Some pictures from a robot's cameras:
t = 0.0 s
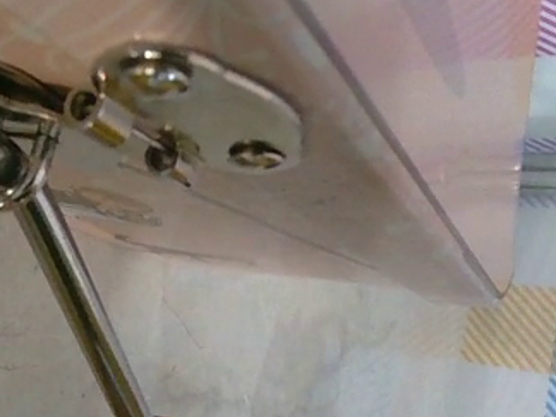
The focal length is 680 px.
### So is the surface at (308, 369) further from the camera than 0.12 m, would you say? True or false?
true

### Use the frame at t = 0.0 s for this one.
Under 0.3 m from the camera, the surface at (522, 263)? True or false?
false

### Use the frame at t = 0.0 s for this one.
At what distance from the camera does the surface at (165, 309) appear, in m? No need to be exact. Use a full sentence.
The z-distance from the camera to the surface at (165, 309) is 0.18 m.

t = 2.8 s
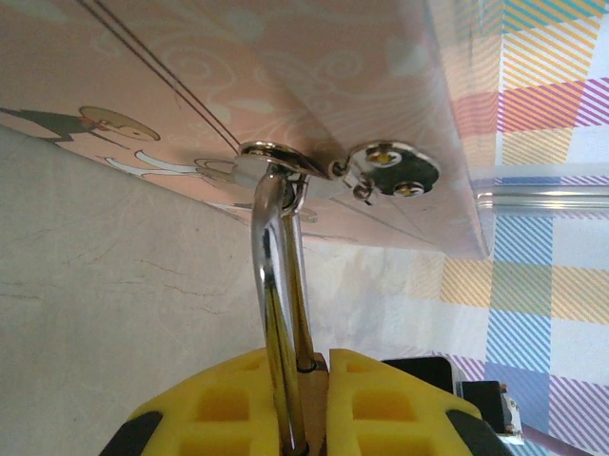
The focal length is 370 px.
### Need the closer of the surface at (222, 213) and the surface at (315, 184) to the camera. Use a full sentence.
When the surface at (222, 213) and the surface at (315, 184) are compared by distance to the camera, the closer is the surface at (315, 184).

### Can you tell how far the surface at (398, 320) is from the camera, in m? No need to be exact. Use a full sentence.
From the viewpoint of this photo, the surface at (398, 320) is 0.38 m away.

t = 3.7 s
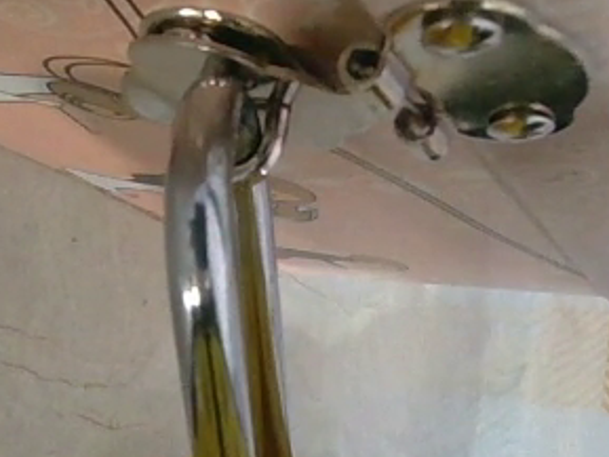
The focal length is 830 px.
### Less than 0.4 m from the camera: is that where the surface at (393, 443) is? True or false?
true

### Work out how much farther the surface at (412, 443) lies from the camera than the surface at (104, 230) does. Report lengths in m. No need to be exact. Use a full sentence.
The range offset of the surface at (412, 443) beyond the surface at (104, 230) is 0.13 m.

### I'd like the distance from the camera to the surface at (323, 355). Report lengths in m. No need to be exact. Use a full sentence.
Seen from the camera, the surface at (323, 355) lies at a depth of 0.21 m.

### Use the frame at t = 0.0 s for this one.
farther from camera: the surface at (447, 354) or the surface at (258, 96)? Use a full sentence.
Of the surface at (447, 354) and the surface at (258, 96), the more distant from the viewpoint is the surface at (447, 354).

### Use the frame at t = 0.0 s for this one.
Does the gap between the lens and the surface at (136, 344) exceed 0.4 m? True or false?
false

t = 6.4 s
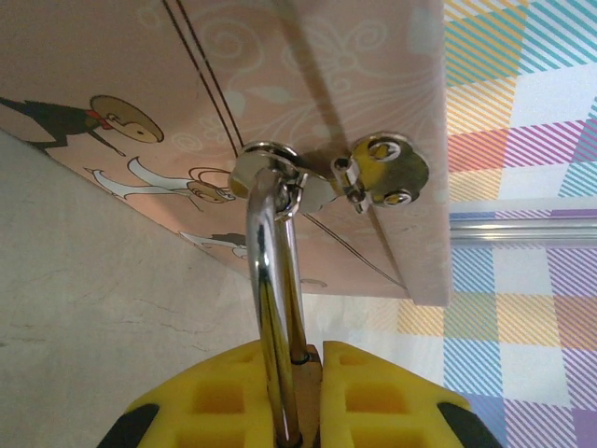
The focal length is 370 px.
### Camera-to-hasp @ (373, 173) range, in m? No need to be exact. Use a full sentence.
In camera coordinates, the hasp @ (373, 173) has a depth of 0.07 m.

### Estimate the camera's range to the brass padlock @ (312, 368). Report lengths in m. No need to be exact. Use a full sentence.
Measured from the camera, the brass padlock @ (312, 368) is 0.07 m away.

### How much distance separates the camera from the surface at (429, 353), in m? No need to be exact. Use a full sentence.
Seen from the camera, the surface at (429, 353) lies at a depth of 0.65 m.

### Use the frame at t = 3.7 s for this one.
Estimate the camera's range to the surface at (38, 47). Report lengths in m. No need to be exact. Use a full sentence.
The camera is separated from the surface at (38, 47) by 0.08 m.

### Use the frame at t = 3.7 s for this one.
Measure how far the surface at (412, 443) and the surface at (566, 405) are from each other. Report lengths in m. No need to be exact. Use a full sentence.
The 3D distance between the surface at (412, 443) and the surface at (566, 405) comes to 0.26 m.

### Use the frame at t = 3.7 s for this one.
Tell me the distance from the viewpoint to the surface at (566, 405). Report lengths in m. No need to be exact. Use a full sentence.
The surface at (566, 405) appears at a camera distance of 0.50 m.

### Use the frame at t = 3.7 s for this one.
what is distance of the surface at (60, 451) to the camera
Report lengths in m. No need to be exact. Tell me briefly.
The depth of the surface at (60, 451) is 0.13 m.

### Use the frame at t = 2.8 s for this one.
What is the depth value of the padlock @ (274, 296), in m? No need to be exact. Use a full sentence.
By my estimate, the padlock @ (274, 296) is 0.06 m from the camera.

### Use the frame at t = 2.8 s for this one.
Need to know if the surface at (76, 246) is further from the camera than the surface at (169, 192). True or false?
false

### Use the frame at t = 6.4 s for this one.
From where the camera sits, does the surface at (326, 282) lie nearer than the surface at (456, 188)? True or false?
true

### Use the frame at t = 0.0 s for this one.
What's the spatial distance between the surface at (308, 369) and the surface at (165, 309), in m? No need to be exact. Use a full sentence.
As the crow flies, the surface at (308, 369) to the surface at (165, 309) is 0.12 m.

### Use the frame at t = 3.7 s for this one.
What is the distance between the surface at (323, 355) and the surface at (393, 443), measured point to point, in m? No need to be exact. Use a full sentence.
As the crow flies, the surface at (323, 355) to the surface at (393, 443) is 0.06 m.

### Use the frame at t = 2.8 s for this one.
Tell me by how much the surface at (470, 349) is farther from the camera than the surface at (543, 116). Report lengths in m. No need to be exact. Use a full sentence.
The surface at (470, 349) sits deeper in the scene than the surface at (543, 116), by 0.11 m.

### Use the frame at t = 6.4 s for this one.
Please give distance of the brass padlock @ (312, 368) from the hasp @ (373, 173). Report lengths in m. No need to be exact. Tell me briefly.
The brass padlock @ (312, 368) and the hasp @ (373, 173) are 0.04 m apart.

